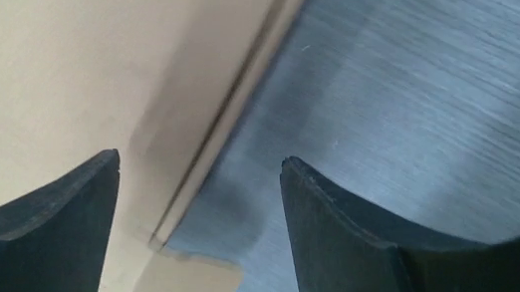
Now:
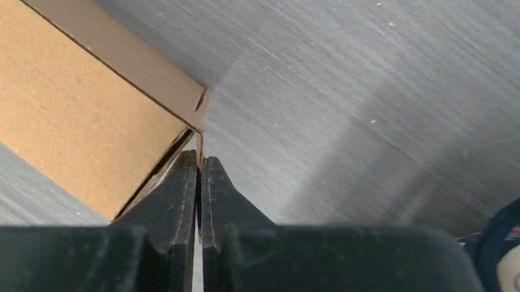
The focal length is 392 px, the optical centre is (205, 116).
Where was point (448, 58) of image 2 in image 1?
out of view
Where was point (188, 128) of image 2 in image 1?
moved
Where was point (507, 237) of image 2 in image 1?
out of view
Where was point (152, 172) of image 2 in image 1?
moved
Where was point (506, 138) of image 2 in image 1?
out of view
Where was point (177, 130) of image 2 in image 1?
moved
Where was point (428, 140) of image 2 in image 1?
out of view
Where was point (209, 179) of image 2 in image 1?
on the gripper
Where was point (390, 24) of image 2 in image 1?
out of view
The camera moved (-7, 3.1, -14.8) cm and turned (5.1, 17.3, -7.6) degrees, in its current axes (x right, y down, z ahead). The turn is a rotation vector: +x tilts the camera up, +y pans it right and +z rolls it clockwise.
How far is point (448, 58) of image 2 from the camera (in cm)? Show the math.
Match in image 1: out of view, so can't triangulate
Estimated depth ≈ 36.0 cm
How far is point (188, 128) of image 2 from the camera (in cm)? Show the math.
Match in image 1: it moved, so can't triangulate
Estimated depth ≈ 16.4 cm
